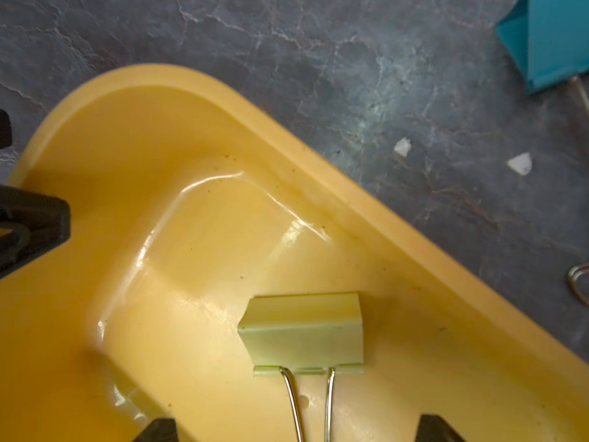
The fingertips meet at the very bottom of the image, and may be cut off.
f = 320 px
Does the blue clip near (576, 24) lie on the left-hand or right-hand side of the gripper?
right
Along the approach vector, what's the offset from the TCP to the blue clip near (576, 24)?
approximately 0.077 m
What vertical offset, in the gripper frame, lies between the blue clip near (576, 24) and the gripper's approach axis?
up 0.106 m
